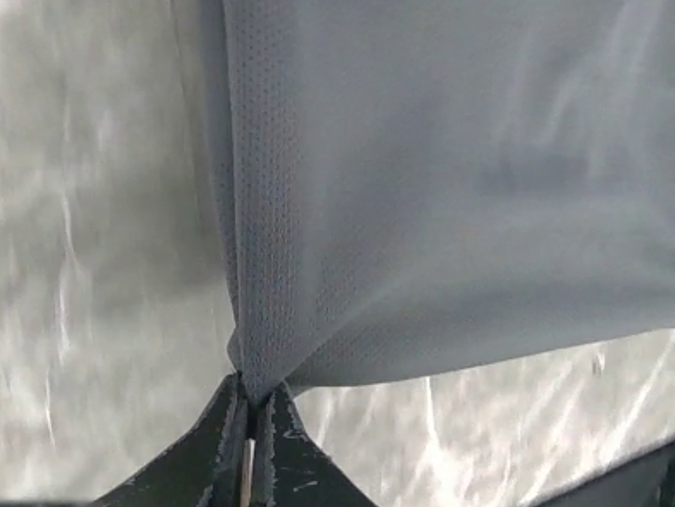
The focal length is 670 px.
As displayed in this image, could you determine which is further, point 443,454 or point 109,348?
point 443,454

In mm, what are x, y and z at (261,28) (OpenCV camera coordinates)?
(-18, -53, 165)

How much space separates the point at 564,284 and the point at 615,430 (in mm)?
132

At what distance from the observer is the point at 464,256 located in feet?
0.723

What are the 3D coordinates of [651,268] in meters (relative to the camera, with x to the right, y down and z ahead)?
(0.116, 0.006, 0.258)

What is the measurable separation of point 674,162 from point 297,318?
163 millimetres

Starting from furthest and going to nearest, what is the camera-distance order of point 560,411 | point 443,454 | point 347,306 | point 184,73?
point 560,411
point 443,454
point 347,306
point 184,73

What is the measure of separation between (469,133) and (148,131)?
0.099 meters

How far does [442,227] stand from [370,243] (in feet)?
0.089

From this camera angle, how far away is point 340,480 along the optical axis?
87 mm

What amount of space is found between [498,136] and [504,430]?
0.441 ft

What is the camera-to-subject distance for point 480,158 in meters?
0.219

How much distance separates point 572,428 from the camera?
1.036 ft

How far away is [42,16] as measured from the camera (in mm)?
148

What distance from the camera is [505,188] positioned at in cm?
22.5

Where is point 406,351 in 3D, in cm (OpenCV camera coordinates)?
(2.2, 3.1, 21.5)

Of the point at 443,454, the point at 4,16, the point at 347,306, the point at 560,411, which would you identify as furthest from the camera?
the point at 560,411

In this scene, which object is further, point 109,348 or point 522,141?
point 522,141

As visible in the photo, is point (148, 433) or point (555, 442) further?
point (555, 442)

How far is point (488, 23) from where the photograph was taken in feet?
0.666

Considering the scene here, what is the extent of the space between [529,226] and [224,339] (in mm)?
108

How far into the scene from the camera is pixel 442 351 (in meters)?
0.223

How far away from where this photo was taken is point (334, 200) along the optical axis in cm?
19.0
